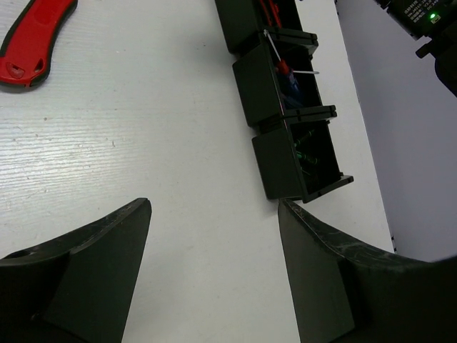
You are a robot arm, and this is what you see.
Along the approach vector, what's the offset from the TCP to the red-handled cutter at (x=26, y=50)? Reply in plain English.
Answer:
17.0 centimeters from the fingertips.
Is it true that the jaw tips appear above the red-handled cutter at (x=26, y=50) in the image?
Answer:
No.
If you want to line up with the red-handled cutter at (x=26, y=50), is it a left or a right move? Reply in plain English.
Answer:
From what I can see, left.
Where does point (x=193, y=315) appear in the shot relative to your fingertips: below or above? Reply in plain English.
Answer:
In the shot, point (x=193, y=315) is below the fingertips.
